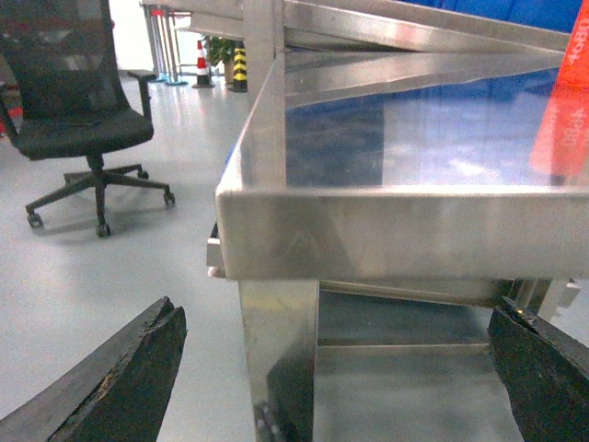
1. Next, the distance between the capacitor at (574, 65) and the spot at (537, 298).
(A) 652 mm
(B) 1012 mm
A
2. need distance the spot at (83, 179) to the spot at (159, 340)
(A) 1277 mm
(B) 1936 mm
B
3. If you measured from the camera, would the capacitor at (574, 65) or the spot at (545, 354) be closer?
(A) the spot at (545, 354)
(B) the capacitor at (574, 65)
A
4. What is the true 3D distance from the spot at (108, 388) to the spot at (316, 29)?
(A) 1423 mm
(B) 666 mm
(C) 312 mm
B
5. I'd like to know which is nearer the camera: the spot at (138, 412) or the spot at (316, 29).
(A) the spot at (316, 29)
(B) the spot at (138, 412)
B
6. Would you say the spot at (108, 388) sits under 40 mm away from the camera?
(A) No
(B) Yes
A
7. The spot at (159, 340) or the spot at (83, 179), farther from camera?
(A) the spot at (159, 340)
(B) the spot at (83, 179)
B
